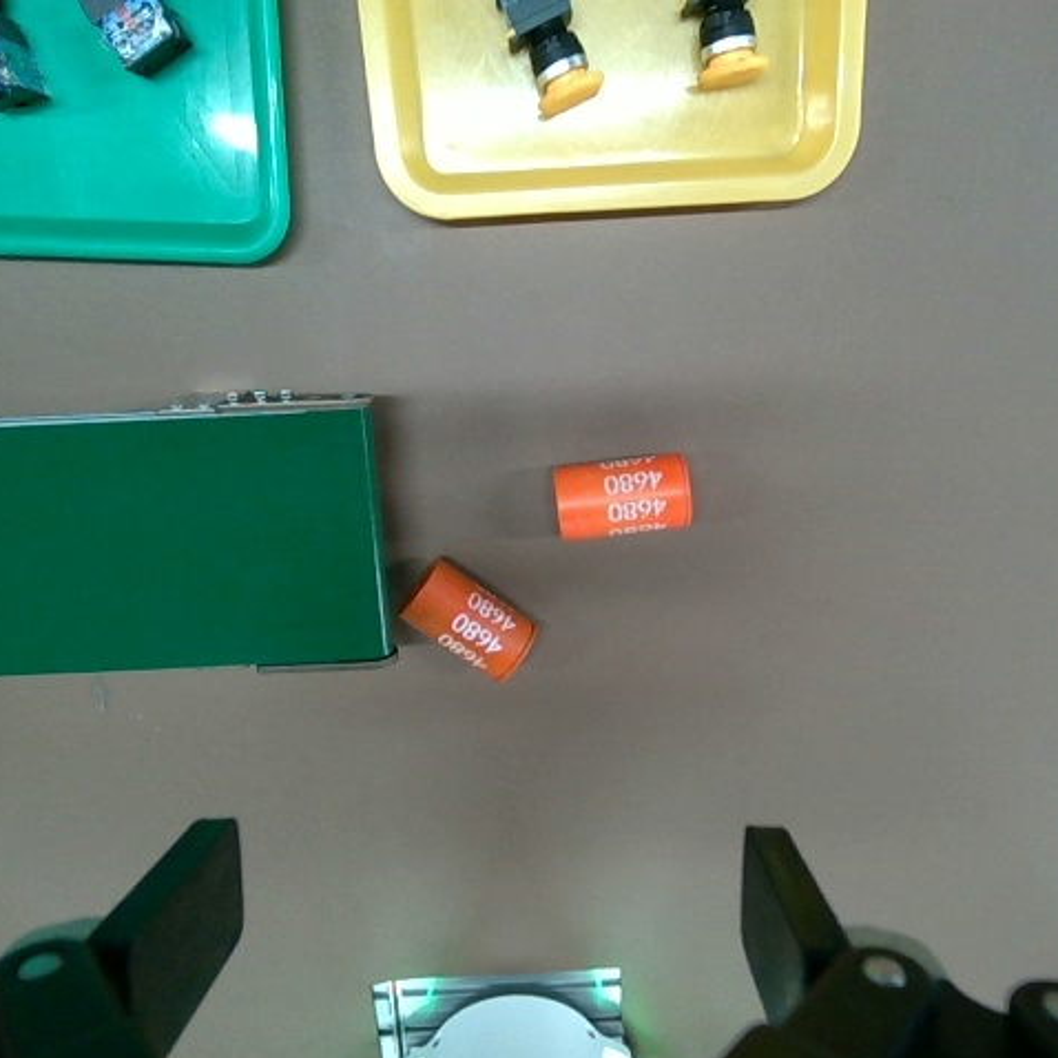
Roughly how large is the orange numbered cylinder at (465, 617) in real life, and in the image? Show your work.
True size ≈ 8.0 cm
Edge pixels: (419, 585), (523, 656)
Size in the image = √((523 - 419)² + (656 - 585)²) = 126 px
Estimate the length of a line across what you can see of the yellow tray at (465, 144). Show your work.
True size ≈ 26.5 cm
Edge pixels: (372, 110), (859, 110)
Size in the image = 859 - 372 = 487 px
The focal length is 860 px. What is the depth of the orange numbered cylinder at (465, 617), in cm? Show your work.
Distance = focal length × true size / size in the image = 860 × 8.0 / 126 = 54.6 cm
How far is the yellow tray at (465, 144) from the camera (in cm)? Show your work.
Distance = focal length × true size / size in the image = 860 × 26.5 / 487 = 46.8 cm
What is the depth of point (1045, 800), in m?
0.64
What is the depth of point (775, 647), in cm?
59.3
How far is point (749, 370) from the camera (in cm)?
53.3
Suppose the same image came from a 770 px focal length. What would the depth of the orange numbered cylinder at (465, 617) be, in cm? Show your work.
Distance = focal length × true size / size in the image = 770 × 8.0 / 126 = 48.9 cm
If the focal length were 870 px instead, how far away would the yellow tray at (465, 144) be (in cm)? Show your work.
Distance = focal length × true size / size in the image = 870 × 26.5 / 487 = 47.3 cm
